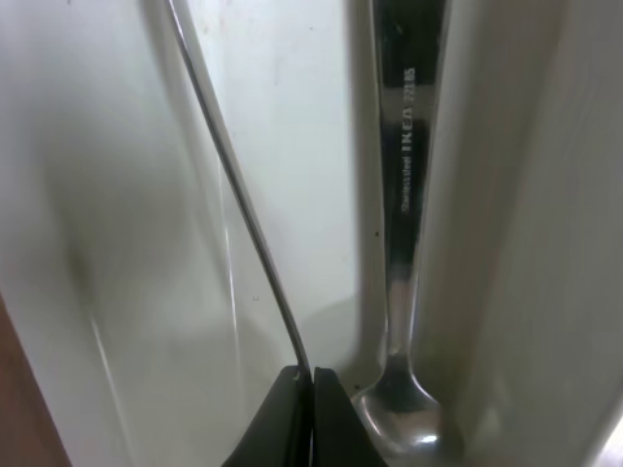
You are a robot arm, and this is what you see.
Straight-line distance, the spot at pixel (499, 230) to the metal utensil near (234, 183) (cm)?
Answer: 6.8
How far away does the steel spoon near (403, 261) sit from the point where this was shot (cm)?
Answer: 11.0
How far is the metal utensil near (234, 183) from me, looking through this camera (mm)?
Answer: 110
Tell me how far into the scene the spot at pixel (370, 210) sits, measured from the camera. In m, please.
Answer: 0.109
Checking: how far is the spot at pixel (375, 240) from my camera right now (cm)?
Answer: 11.2
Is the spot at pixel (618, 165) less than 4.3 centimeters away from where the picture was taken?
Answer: no
